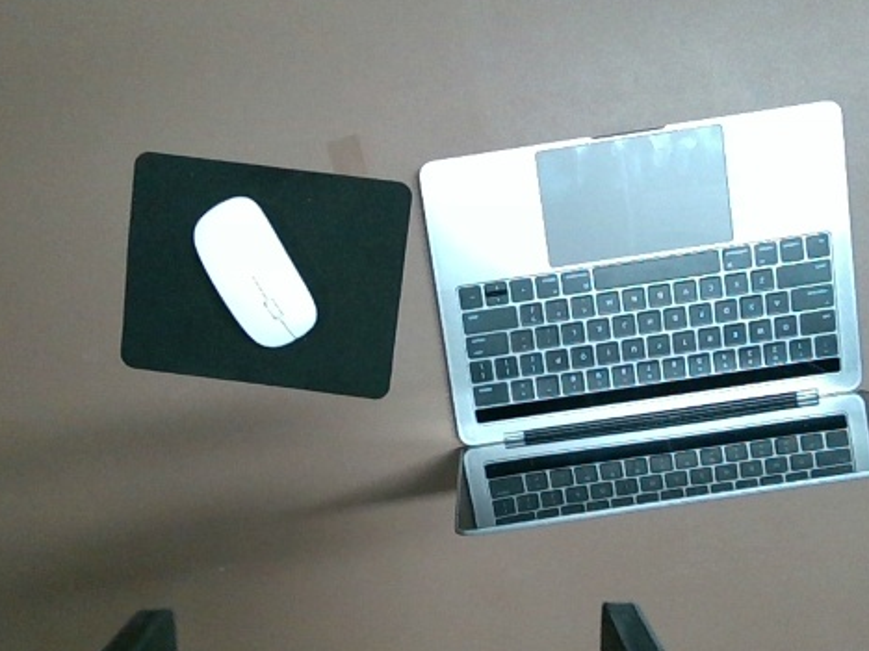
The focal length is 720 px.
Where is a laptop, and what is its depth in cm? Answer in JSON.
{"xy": [645, 288], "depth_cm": 52.5}
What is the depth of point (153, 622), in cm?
14.1
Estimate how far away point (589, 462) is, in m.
0.455
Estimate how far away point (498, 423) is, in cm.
54.0
